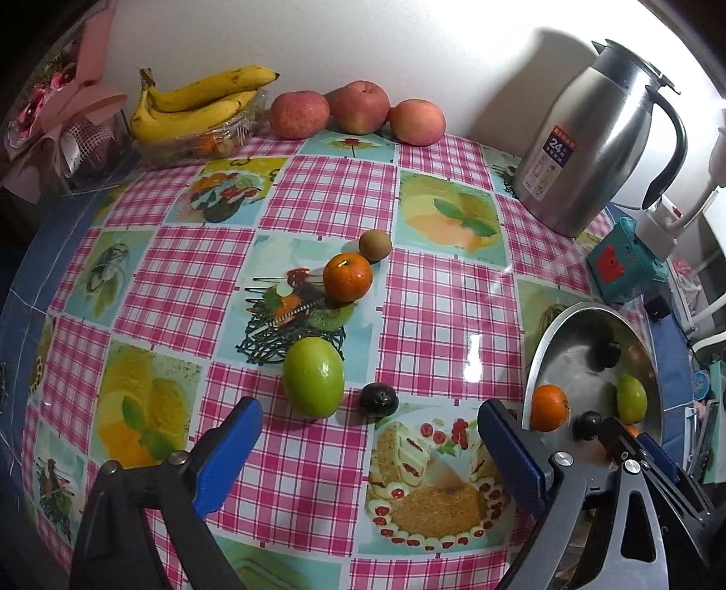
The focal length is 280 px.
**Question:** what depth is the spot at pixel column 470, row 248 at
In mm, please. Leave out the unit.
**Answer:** 247

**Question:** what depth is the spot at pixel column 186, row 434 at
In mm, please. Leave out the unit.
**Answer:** 159

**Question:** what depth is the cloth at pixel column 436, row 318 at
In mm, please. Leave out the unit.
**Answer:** 214

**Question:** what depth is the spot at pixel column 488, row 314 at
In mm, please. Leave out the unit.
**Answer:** 221

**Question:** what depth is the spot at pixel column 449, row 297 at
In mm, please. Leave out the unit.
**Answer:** 224

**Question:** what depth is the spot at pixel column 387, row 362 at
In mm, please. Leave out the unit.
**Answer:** 198

